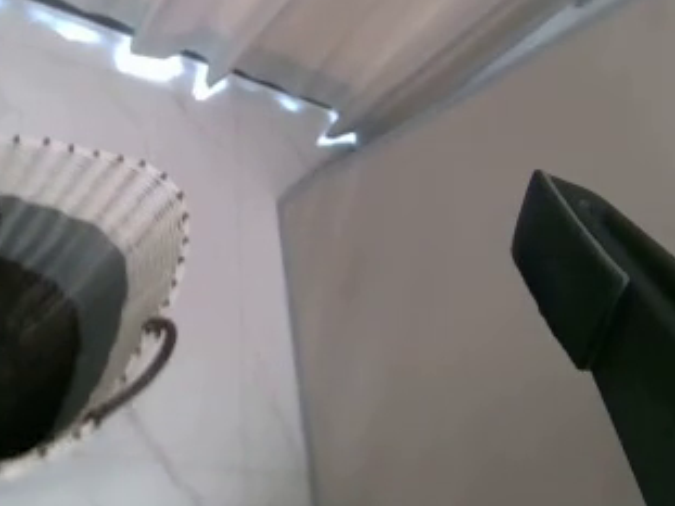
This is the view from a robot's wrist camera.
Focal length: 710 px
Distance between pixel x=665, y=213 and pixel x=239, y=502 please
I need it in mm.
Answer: It comes to 825 mm.
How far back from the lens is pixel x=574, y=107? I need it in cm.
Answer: Depth: 117.6 cm.
